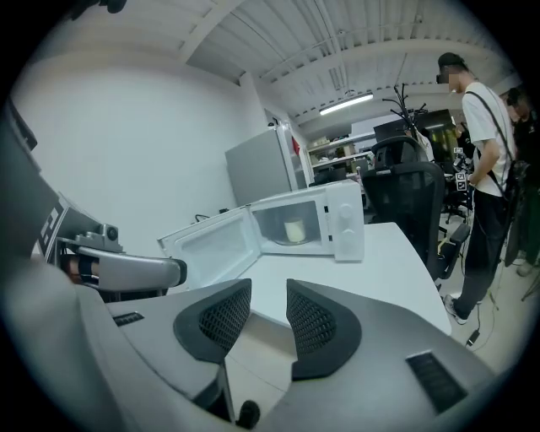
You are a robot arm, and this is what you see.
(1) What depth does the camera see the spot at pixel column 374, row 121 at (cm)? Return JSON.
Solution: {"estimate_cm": 245.0}
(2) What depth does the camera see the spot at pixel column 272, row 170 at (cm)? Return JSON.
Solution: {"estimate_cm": 91.6}
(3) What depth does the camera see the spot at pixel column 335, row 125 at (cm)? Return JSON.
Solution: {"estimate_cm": 279.8}
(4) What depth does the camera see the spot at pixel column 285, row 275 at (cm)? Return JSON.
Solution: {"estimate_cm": 42.8}
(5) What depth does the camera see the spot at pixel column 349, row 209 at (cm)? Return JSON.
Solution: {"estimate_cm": 32.7}
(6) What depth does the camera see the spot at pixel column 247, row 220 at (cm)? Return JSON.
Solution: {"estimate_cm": 56.2}
